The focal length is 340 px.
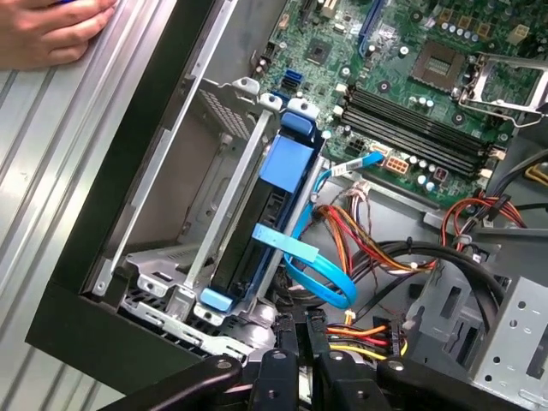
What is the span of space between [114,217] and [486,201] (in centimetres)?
28.8

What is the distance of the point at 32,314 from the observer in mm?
359

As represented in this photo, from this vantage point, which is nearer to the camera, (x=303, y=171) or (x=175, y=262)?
(x=303, y=171)

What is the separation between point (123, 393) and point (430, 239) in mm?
284

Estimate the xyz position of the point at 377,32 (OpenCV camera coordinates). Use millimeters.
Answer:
(101, -174, 329)

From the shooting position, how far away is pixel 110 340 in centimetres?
17.3

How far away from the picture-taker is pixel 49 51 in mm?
340

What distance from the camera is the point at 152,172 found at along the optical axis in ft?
0.592

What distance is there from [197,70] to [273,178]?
7.1 centimetres

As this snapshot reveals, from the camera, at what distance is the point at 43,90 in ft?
1.212

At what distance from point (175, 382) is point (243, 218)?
10.4 centimetres

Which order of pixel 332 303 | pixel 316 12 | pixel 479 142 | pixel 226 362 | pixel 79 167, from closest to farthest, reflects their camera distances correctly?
pixel 226 362 < pixel 332 303 < pixel 479 142 < pixel 316 12 < pixel 79 167

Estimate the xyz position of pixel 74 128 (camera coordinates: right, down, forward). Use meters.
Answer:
(-0.218, -0.088, 0.365)

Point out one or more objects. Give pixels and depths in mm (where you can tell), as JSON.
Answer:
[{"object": "blue flat cable", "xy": [312, 274]}, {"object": "disk", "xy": [258, 248], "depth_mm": 189}]

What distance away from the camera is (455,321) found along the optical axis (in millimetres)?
270

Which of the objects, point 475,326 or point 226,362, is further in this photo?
point 475,326

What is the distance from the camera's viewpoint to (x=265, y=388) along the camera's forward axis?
9.3 centimetres

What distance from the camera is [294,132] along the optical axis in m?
0.187
